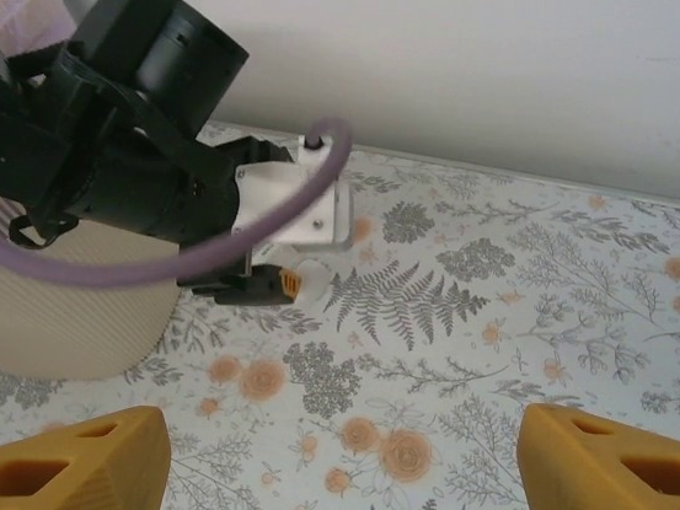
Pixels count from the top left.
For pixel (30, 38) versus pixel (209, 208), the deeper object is pixel (30, 38).
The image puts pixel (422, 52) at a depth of 21.6in.
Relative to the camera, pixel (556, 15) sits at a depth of 17.9in.
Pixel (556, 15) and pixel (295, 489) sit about 19.0in from each other.
